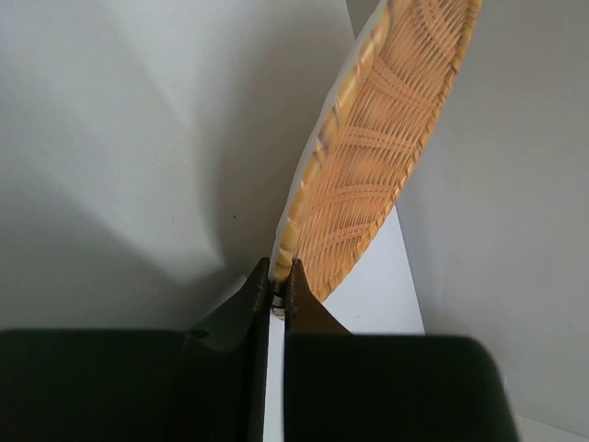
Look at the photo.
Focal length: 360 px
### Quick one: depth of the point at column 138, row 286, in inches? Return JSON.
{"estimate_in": 4.1}

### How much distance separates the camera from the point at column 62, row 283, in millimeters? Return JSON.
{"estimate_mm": 86}

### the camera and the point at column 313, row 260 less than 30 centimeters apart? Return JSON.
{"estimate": true}

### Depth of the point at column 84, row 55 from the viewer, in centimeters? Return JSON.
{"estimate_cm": 8.3}

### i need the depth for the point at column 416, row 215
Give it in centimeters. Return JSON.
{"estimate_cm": 36.8}

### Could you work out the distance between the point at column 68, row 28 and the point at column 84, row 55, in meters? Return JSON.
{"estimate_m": 0.006}

